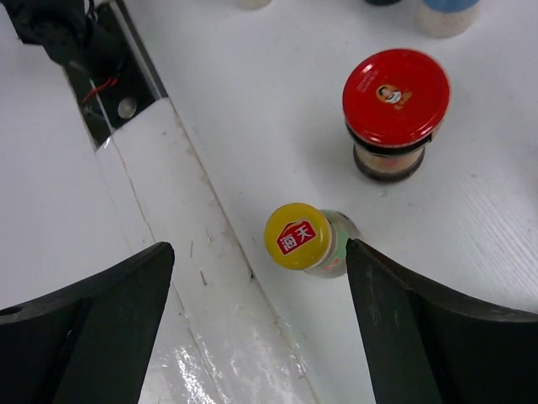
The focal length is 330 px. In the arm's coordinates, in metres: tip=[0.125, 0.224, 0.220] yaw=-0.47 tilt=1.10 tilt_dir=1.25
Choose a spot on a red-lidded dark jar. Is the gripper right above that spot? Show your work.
Red-lidded dark jar: at (397, 93)
Where the gripper would land: (269, 249)
Offset right in the image ~ 0.071 m
Offset up in the image ~ 0.099 m
Image right, in the arm's axes = (cos(yaw), sin(yaw)) = (cos(-0.47), sin(-0.47)) = (0.892, -0.453)
Image up, in the arm's axes = (-sin(yaw), cos(yaw)) = (0.453, 0.892)
Move = offset right * image right + offset up * image up = 0.071 * (0.892, -0.453) + 0.099 * (0.453, 0.892) = (0.108, 0.056) m
Goal = tip + move = (0.125, 0.224) + (0.108, 0.056) = (0.233, 0.280) m
Length of the move = sqrt(0.108**2 + 0.056**2) = 0.122 m
Lined up (within 0.02 m)? 0.122 >= 0.02, so no
